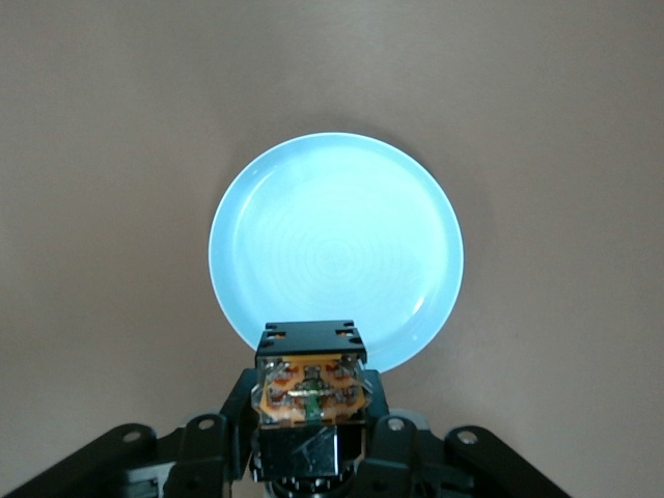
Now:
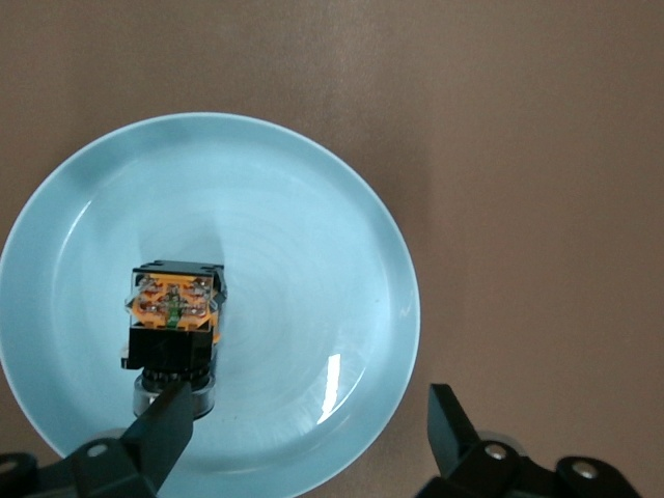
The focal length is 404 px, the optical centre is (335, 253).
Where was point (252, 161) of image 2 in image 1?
[328, 157]
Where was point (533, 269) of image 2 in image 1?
[538, 175]
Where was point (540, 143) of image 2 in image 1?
[519, 86]
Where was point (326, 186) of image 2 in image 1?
[377, 159]
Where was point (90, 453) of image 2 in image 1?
on the gripper
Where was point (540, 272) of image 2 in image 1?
[543, 176]
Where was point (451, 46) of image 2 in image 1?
[437, 41]
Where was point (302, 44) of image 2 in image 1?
[339, 74]
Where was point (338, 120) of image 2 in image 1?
[374, 115]
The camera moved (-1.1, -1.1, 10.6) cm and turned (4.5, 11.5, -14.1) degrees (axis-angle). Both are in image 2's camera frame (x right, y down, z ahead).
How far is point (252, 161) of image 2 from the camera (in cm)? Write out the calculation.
In image 1: (328, 157)
Lens distortion: small
Corrected for the turn = (328, 157) rotated by (-4.5, -11.5, 14.1) degrees = (267, 180)
Disparity in y = 180 - 161 = 19 px
Pixels from centre = 180 - 253 = -73 px
Depth = (focal length * move down - pixels from centre * move ahead) / disparity = (404 * (-1.1) - (-73) * 10.6) / 19 = (-444.4 - (-773.8)) / 19 = 329.4 / 19 = 17.3 cm
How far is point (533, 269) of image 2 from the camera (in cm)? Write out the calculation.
In image 1: (538, 175)
Lens distortion: small
Corrected for the turn = (538, 175) rotated by (-4.5, -11.5, 14.1) degrees = (452, 250)
Disparity in x = 452 - 533 = -81 px
Pixels from centre = 452 - 335 = 117 px
Depth = (focal length * move right - pixels from centre * move ahead) / disparity = (404 * (-1.1) - 117 * 10.6) / (-81) = (-444.4 - 1240.2) / (-81) = -1684.6 / (-81) = 20.8 cm
